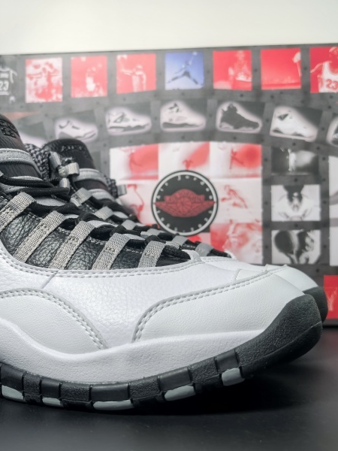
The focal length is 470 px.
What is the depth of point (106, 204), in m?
0.327
